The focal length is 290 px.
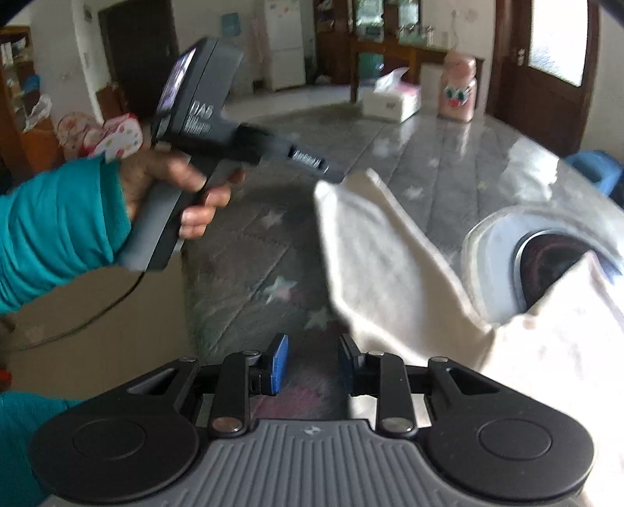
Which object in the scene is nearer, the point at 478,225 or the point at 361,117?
the point at 478,225

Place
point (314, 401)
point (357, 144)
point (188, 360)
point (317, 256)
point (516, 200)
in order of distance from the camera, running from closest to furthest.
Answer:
1. point (188, 360)
2. point (314, 401)
3. point (317, 256)
4. point (516, 200)
5. point (357, 144)

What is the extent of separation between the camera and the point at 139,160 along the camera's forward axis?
179 mm

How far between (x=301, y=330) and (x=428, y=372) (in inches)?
4.76

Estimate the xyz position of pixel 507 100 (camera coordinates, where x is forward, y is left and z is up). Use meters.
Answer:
(1.609, -1.556, 1.358)

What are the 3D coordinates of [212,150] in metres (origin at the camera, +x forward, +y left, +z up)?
(0.184, 0.070, 0.085)

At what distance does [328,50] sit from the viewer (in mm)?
3322

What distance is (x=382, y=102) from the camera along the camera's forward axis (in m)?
0.466

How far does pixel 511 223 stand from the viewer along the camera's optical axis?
26.9cm

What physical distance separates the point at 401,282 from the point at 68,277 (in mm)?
295

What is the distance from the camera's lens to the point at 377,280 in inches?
8.51

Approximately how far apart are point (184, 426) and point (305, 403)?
12.1cm

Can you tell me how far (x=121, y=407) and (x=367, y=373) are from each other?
0.078 meters

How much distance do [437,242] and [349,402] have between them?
0.547 feet

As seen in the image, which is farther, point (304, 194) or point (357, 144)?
point (357, 144)

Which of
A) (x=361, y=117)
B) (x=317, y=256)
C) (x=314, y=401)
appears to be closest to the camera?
(x=314, y=401)

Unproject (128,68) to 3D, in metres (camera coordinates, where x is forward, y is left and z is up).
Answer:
(2.830, 2.695, 2.980)

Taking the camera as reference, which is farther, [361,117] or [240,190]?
[361,117]

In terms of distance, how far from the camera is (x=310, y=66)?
139.83 inches

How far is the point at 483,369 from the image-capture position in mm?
149

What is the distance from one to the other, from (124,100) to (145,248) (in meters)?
4.693

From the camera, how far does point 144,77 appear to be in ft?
9.967

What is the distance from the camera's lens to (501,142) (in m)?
0.432
